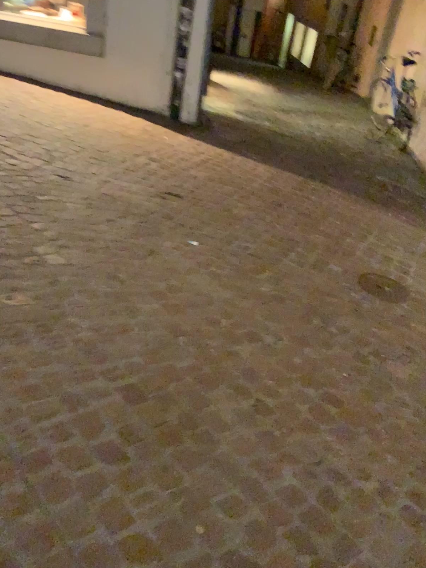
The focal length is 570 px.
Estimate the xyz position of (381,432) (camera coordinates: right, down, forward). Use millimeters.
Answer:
(629, 556, 2163)

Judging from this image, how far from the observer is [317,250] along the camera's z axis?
11.6 feet

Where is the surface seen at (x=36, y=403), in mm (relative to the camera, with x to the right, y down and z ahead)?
(-561, 378, 1812)

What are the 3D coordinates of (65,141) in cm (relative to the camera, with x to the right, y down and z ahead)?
(-111, -107, 421)

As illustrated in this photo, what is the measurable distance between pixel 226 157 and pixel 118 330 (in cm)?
271

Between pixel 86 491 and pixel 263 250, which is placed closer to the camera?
pixel 86 491

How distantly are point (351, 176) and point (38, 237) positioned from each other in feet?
9.94

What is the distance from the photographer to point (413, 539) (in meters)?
1.74

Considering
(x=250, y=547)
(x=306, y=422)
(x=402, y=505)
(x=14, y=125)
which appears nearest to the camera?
(x=250, y=547)

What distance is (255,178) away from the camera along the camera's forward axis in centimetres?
439

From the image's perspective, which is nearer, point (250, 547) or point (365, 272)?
point (250, 547)

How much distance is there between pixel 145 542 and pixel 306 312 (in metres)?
1.59

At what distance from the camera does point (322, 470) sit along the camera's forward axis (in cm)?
190

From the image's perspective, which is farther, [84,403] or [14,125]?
[14,125]

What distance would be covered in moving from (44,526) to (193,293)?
144 centimetres

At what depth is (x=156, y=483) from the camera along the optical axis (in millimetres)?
1666

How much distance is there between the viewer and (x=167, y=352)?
88.7 inches

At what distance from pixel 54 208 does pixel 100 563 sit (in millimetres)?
2195

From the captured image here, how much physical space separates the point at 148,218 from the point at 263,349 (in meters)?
1.30

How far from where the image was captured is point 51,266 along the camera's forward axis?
2.61 metres

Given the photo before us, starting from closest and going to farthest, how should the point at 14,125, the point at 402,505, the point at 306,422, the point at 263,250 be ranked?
the point at 402,505, the point at 306,422, the point at 263,250, the point at 14,125

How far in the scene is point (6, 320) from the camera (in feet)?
7.09

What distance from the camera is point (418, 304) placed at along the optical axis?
3.23m
